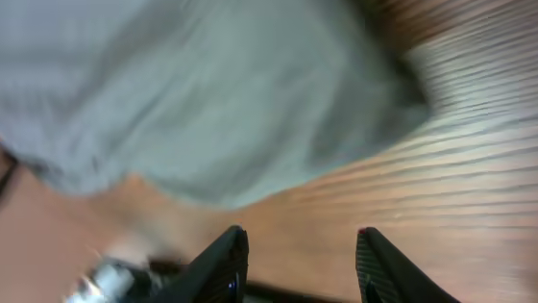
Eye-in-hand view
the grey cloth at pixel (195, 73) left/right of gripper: Left.
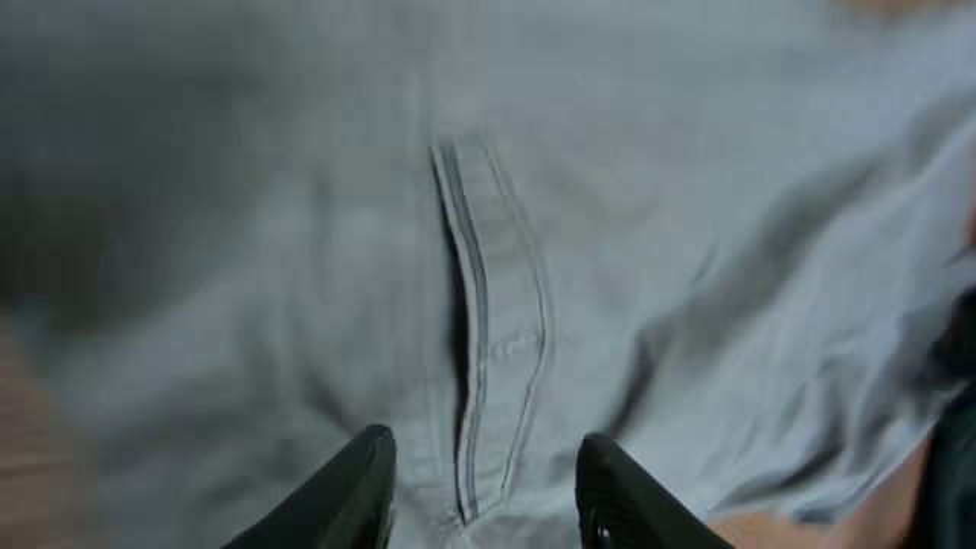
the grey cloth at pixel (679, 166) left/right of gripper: Right.
